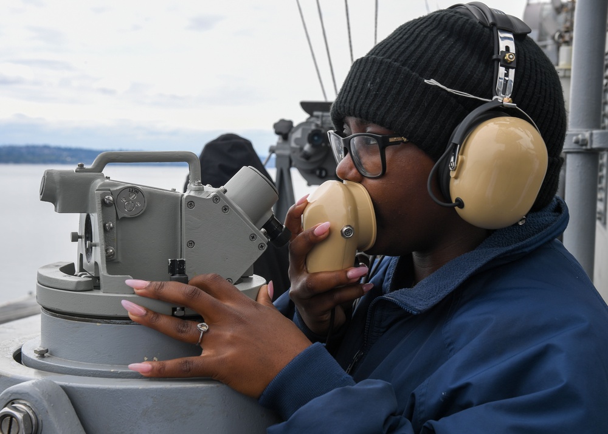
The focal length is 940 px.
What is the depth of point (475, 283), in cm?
94.6
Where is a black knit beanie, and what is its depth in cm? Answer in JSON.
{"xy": [455, 69], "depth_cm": 95.7}
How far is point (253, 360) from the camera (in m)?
0.864
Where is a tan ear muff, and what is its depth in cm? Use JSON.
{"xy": [498, 172], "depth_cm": 88.9}
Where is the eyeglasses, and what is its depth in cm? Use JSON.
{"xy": [365, 151], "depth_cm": 98.9}
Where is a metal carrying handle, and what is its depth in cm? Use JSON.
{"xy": [146, 159], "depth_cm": 91.1}
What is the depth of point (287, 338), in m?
0.884
